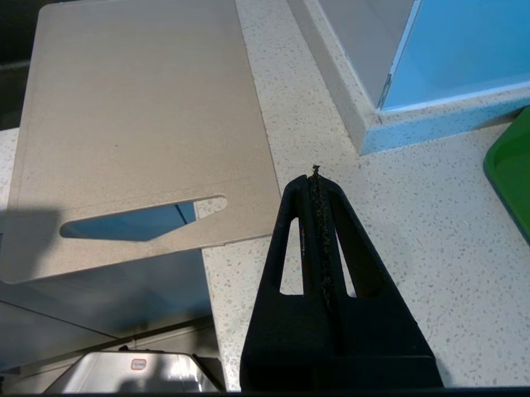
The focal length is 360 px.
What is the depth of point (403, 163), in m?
0.356
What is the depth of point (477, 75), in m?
0.317
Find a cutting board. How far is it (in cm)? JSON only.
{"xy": [143, 138], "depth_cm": 36.7}
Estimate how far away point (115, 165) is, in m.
0.351
